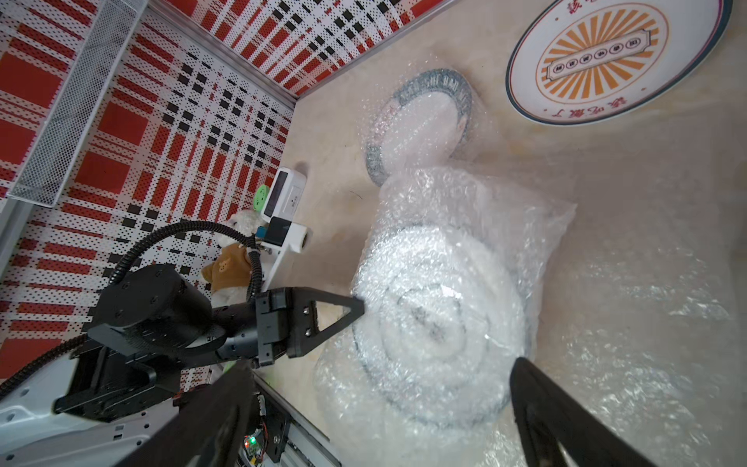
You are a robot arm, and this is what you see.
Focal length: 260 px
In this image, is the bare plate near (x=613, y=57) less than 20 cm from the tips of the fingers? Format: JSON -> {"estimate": false}
